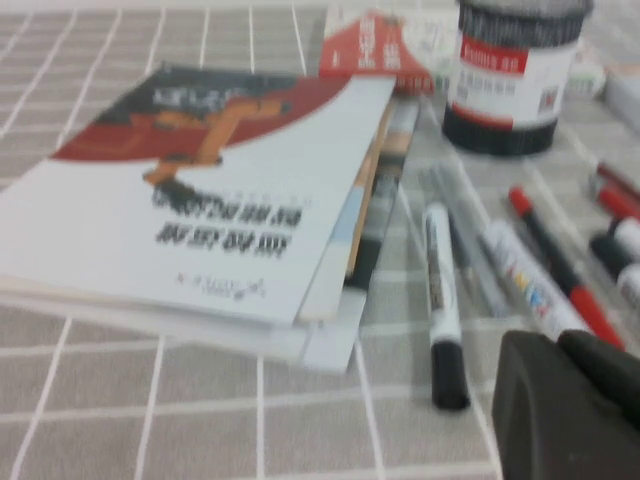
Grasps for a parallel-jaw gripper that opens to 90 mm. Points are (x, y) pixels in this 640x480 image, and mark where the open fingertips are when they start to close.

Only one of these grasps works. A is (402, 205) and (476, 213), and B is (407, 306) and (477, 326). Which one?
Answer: B

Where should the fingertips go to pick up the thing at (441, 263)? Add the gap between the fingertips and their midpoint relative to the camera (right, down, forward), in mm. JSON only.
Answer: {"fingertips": [[405, 292], [474, 297]], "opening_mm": 36, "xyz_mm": [67, 25, 324]}

